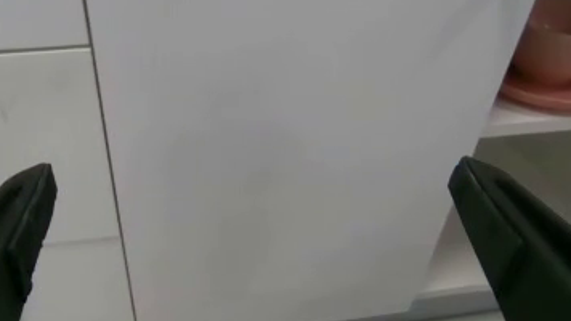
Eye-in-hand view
> For my depth test, please say which of the spot at pixel [441, 219] and the spot at pixel [241, 50] is the farther object.
the spot at pixel [441, 219]
> What depth does the camera see the spot at pixel [119, 211] at? [centimeters]
about 51.8 centimeters
> In terms of depth, which comes first from the camera: the spot at pixel [533, 276] or the spot at pixel [149, 204]?
the spot at pixel [533, 276]
> Report the point-to-point distance between the spot at pixel [393, 209] and the spot at pixel [441, 219]. [centimeters]
about 7.5 centimeters
> In terms of distance from the camera, does the spot at pixel [393, 209] exceed the spot at pixel [440, 31]? Answer yes or no.
yes
